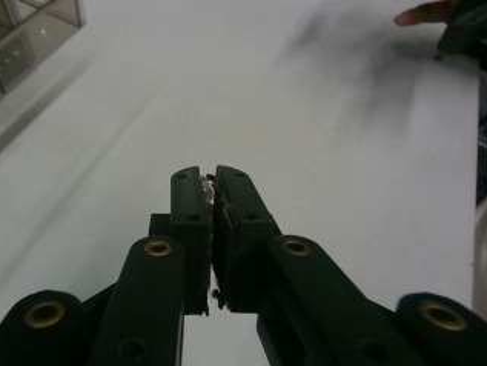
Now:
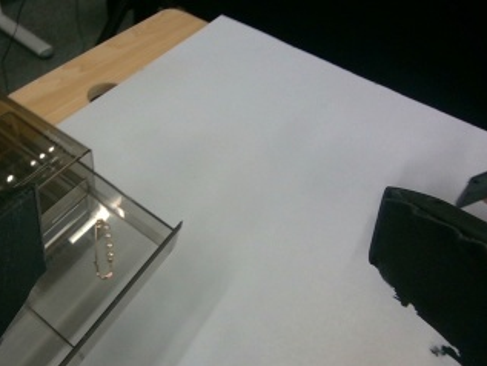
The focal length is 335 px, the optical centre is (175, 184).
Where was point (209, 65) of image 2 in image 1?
out of view
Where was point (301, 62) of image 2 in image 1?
out of view
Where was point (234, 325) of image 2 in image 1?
[161, 120]
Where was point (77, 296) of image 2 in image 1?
[16, 112]
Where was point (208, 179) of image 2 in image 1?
[134, 21]
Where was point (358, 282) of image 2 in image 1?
[274, 84]
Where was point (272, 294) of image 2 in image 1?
[195, 97]
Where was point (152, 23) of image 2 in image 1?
out of view
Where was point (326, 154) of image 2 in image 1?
out of view
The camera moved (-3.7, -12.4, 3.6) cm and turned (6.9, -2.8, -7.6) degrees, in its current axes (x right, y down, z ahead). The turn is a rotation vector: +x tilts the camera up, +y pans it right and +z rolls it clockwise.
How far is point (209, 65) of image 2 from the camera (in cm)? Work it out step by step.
In image 1: out of view, so can't triangulate
Estimated depth ≈ 44.5 cm
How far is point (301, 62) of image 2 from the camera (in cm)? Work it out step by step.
In image 1: out of view, so can't triangulate
Estimated depth ≈ 47.3 cm
